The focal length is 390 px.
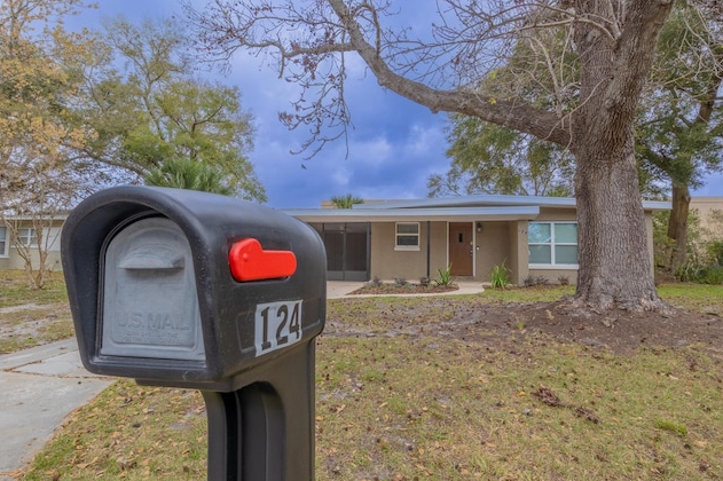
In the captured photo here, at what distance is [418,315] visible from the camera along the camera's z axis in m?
6.76

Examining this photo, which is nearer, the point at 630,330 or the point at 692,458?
the point at 692,458

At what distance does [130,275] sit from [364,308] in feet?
23.2

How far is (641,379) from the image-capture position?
137 inches

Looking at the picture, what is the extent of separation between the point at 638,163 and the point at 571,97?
318 inches

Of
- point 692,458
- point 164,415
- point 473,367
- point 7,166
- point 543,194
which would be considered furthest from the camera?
point 543,194

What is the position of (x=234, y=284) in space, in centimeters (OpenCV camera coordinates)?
(-24, 8, 72)

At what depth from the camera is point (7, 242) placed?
19273 millimetres

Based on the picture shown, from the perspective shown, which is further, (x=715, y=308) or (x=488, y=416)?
(x=715, y=308)

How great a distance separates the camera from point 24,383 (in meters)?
3.80

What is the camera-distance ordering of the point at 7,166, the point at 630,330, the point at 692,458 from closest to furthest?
the point at 692,458, the point at 630,330, the point at 7,166

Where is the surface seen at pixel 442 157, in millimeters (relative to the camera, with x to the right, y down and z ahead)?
(3607, -3688, 17172)

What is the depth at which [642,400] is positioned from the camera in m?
3.11

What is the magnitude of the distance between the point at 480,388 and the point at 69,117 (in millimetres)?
17670

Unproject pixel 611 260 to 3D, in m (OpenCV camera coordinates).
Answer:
(3.34, 0.27, 5.18)

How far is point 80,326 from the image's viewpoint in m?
0.81

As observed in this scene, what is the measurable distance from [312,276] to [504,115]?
5559 millimetres

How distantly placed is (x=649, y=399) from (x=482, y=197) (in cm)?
1033

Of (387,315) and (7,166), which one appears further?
(7,166)

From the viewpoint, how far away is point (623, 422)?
2789 mm

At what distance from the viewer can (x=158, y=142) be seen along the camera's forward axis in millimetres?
16561

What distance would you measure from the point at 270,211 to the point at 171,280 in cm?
28

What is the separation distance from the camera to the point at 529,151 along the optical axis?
39.0 feet
